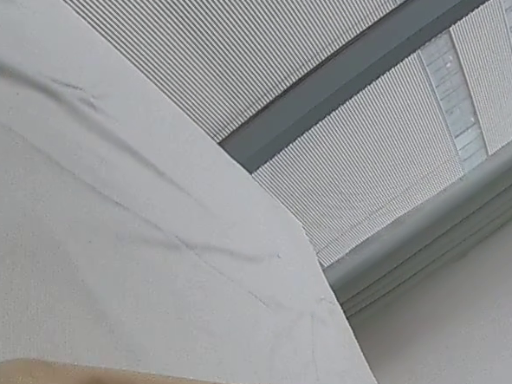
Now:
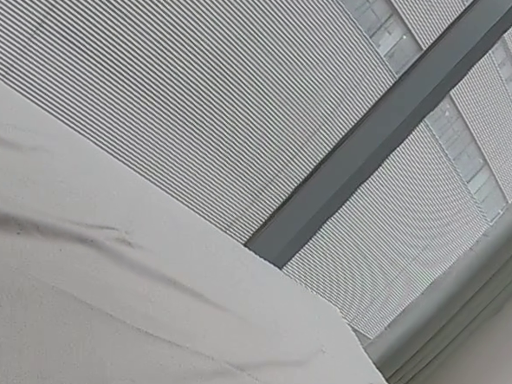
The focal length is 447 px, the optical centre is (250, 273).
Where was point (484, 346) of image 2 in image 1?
[439, 290]
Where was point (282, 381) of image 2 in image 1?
[230, 271]
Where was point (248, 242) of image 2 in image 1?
[221, 141]
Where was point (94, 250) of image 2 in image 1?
[54, 103]
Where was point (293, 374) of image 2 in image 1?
[242, 268]
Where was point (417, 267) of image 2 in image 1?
[387, 199]
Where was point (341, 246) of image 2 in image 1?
[315, 162]
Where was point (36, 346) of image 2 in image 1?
out of view
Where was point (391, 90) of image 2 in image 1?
[392, 14]
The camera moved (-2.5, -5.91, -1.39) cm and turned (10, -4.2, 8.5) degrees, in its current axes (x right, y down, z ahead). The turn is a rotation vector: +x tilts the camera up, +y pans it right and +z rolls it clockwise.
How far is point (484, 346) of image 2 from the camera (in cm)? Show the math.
Same point in image 1: (439, 290)
Lens distortion: too large to triangulate
Estimated depth: about 190.7 cm
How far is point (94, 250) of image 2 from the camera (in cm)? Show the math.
Same point in image 1: (54, 103)
Lens distortion: too large to triangulate
Estimated depth: about 62.3 cm
